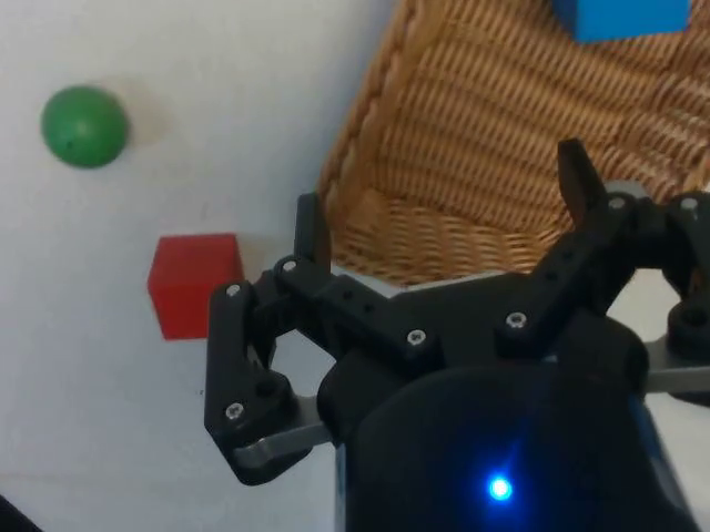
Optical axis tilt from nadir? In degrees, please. around 38°
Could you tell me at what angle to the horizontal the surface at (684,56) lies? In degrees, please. around 65°
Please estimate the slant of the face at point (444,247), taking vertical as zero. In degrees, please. around 20°
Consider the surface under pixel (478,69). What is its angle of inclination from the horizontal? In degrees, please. around 3°
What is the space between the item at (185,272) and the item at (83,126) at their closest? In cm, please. around 7 cm
